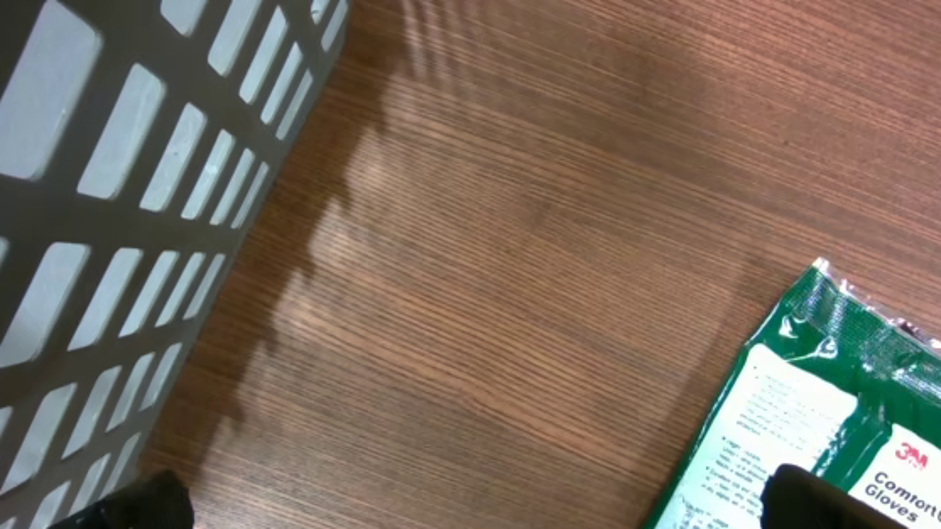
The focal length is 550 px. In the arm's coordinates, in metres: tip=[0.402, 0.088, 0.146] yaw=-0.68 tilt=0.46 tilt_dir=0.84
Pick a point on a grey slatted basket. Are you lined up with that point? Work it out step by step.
Grey slatted basket: at (88, 220)
Going straight down, the gripper lands at: (466, 381)
Gap right in the image ≈ -0.077 m
Gap up in the image ≈ 0.049 m
Image right, in the arm's axes = (cos(yaw), sin(yaw)) = (cos(-0.68), sin(-0.68)) = (0.778, -0.629)
Image up, in the arm's axes = (-sin(yaw), cos(yaw)) = (0.629, 0.778)
Move = gap right · image right + gap up · image up = -0.077 · (0.778, -0.629) + 0.049 · (0.629, 0.778) = (-0.029, 0.087) m
New position = tip + move = (0.402, 0.088) + (-0.029, 0.087) = (0.373, 0.175) m
Distance to move = √((-0.029)² + 0.087²) = 0.092 m
Lined up (within 0.02 m)? 0.092 ≥ 0.02, so no
